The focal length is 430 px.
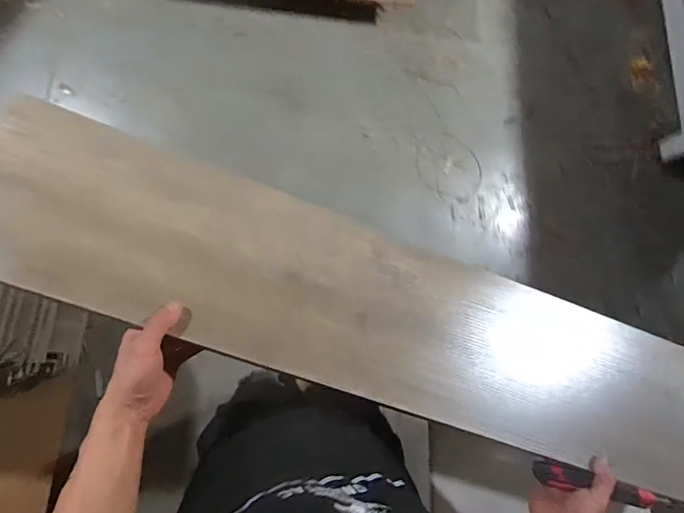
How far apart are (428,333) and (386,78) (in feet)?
4.12

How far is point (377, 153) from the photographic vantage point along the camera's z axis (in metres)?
1.67

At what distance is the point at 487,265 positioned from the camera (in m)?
1.70

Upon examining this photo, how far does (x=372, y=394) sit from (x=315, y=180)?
1257 millimetres

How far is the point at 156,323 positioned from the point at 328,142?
1.30 m

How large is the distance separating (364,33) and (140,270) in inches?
52.86

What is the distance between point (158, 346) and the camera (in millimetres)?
474

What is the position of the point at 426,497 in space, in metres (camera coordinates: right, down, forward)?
(0.138, 0.392, 0.724)

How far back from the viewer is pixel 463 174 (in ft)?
5.53

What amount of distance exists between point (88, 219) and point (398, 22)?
1565 mm

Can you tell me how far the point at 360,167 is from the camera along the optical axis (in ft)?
5.53

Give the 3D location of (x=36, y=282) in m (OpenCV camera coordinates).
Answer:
(-0.334, 0.027, 0.476)

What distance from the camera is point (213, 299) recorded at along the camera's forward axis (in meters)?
0.53

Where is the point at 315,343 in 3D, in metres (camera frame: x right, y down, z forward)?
(-0.033, 0.107, 0.536)

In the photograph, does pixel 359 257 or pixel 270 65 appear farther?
pixel 270 65

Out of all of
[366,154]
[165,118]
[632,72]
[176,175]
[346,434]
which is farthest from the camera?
[632,72]

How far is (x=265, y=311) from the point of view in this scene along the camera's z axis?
1.761 ft

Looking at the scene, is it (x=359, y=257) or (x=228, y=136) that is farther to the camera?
(x=228, y=136)

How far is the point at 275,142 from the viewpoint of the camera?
64.69 inches

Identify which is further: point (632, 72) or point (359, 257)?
point (632, 72)

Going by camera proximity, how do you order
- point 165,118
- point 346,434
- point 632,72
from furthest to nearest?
point 632,72, point 165,118, point 346,434

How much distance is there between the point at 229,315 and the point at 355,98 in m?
1.29

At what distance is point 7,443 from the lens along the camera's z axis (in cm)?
112.7
